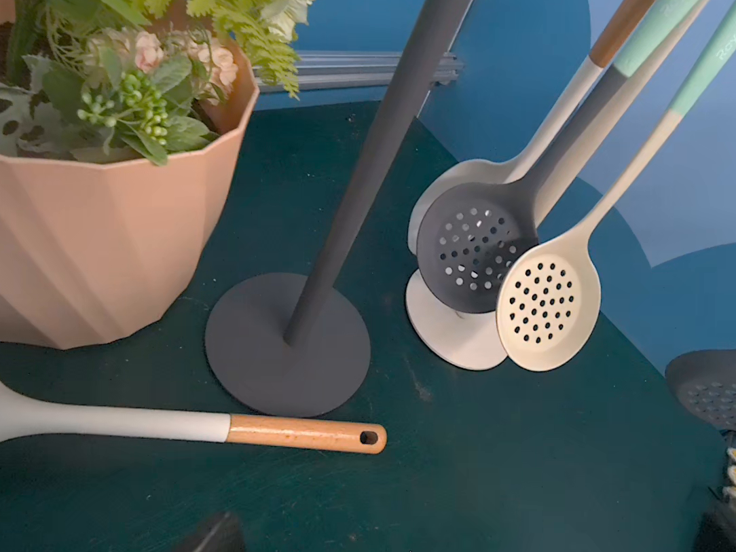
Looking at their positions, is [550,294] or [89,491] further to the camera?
[550,294]

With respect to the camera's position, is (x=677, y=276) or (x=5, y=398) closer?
(x=5, y=398)

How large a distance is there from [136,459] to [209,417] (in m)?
0.052

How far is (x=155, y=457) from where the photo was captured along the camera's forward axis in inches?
13.48

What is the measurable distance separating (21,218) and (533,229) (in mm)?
310

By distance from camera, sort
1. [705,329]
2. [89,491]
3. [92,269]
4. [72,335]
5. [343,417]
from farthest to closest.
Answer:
[705,329] > [343,417] > [72,335] > [89,491] > [92,269]

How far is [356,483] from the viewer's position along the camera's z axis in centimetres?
37.1

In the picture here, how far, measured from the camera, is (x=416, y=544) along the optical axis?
0.357 meters

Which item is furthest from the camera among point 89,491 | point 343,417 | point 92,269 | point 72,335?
point 343,417

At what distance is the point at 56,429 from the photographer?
295 mm

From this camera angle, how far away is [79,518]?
31.4 cm

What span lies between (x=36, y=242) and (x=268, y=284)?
0.195 meters

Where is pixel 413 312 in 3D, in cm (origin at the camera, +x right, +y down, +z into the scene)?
(5.1, 3.6, 47.8)

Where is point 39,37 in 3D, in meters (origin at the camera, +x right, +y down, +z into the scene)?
(-0.175, -0.125, 0.295)

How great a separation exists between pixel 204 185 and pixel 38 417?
5.67 inches

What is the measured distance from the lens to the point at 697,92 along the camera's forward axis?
23.9cm

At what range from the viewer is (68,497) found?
1.043 feet

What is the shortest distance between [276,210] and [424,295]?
0.175 metres

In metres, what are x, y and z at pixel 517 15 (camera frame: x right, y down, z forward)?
(0.214, -0.348, 0.610)

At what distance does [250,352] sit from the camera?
0.400 m

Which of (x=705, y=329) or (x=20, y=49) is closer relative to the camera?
(x=20, y=49)

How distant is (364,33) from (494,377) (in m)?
0.447

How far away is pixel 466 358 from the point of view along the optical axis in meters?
0.469
